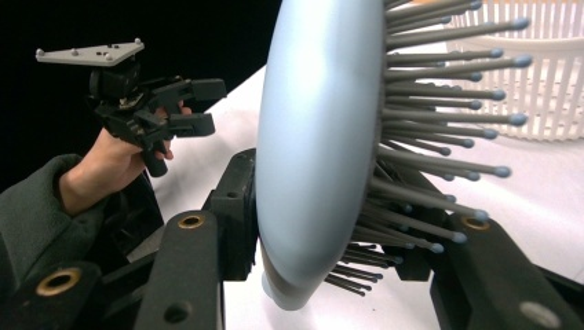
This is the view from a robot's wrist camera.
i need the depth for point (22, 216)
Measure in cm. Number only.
32.6
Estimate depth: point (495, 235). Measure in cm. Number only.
6.6
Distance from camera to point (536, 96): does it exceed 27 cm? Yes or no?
No
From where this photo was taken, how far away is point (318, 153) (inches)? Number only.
2.1
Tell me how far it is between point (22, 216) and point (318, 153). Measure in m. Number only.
0.410
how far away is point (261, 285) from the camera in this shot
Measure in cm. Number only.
25.8
